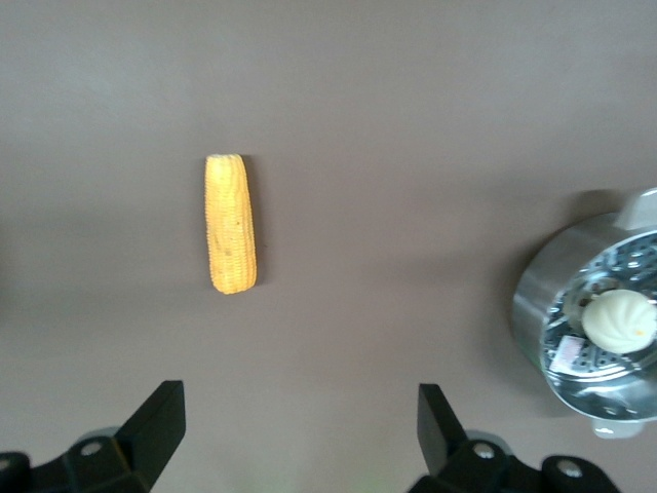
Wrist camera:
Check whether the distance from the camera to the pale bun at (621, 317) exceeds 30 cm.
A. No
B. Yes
B. Yes
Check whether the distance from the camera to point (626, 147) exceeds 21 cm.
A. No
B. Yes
B. Yes
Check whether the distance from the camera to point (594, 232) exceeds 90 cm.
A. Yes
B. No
B. No
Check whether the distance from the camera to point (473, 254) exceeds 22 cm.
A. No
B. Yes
B. Yes
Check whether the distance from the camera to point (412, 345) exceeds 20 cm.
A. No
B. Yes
B. Yes
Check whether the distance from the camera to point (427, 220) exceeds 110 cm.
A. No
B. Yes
A. No
